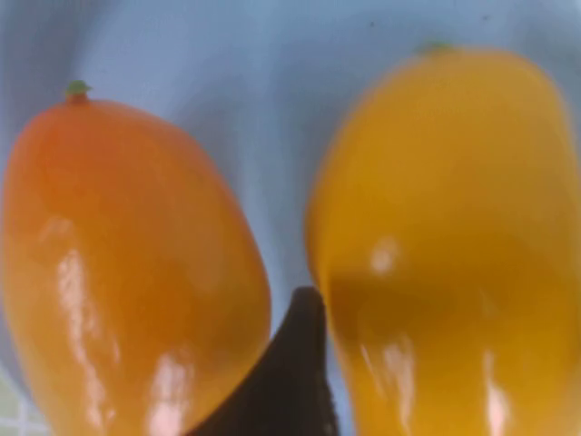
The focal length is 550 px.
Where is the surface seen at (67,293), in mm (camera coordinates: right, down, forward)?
(-43, 13, 108)

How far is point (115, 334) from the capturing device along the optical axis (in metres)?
0.108

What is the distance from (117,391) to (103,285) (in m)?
0.021

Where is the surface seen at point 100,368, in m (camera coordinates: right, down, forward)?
(-0.037, 0.027, 0.109)

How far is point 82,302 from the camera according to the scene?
0.108m

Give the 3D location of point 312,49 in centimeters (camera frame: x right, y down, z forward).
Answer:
(0.8, -5.8, 17.8)

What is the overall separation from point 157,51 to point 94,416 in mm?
116

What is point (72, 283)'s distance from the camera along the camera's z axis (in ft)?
0.356

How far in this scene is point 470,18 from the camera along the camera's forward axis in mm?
173

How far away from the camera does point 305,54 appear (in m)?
0.178

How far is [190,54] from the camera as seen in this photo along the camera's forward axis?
0.178 meters

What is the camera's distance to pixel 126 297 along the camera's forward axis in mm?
108

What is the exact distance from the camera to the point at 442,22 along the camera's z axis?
0.174 m

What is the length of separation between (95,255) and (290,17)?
10.6cm

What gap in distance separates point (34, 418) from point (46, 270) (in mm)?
139

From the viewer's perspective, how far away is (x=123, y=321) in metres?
0.108
